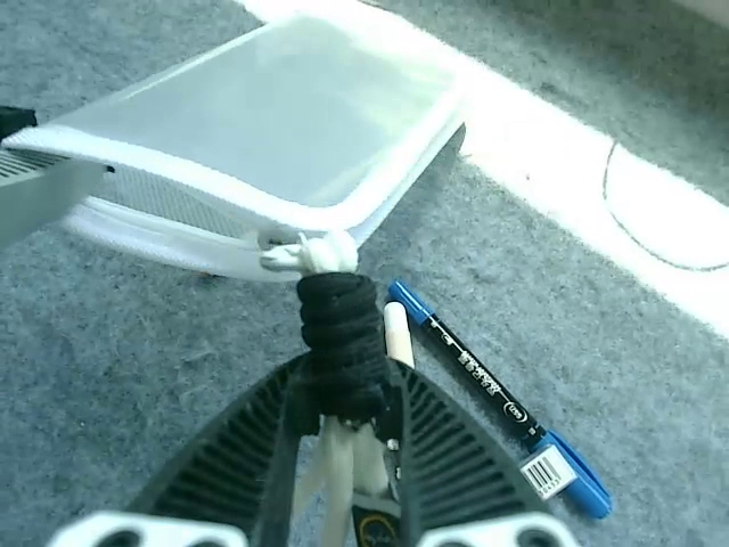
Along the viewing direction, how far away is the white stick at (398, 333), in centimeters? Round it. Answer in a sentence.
Measured from the camera, the white stick at (398, 333) is 24 cm away.
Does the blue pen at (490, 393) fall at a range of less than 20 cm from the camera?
No
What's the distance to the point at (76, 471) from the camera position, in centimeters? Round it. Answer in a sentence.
Looking through the camera, the point at (76, 471) is about 22 cm away.
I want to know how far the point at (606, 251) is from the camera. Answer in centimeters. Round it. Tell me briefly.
The point at (606, 251) sits 28 cm from the camera.
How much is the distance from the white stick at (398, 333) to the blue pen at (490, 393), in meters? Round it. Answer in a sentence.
A string stretched from the white stick at (398, 333) to the blue pen at (490, 393) would measure 0.05 m.
